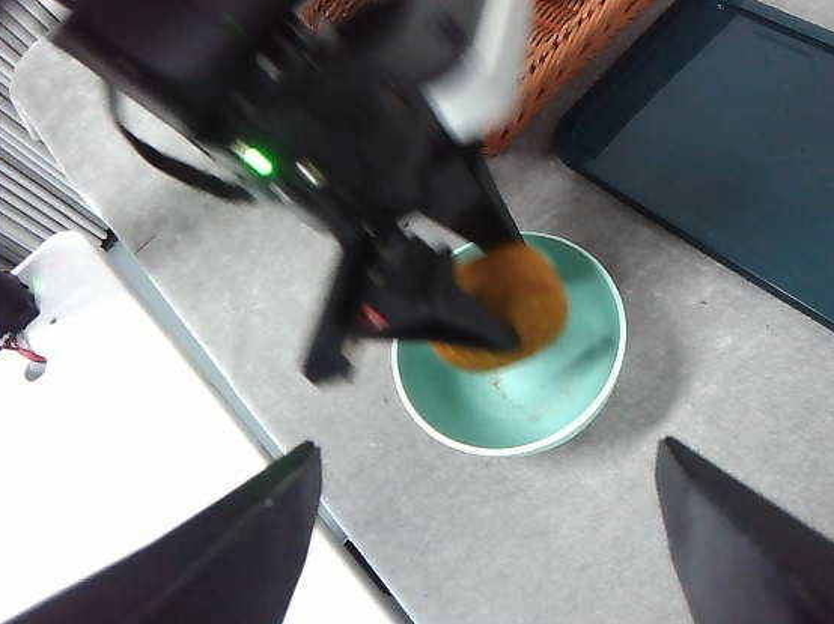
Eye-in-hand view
How far should I advance the hand so its fingertips are level with the bowl seen at (517, 409)? A rough figure will do. -> I'd say 9 inches.
How far in front of the tool tip does the basket seen at (577, 23) sit along the tool axis, ignoring sideways offset? A rough figure will do. -> Approximately 13 inches.
What vertical offset, in the gripper frame, lies between the basket seen at (577, 23) and the gripper's approach axis? A rough figure will do. -> Should be 3 inches up.
The basket seen at (577, 23) sideways from the fingers: how far? A rough figure will do. -> 2 inches to the right, roughly.
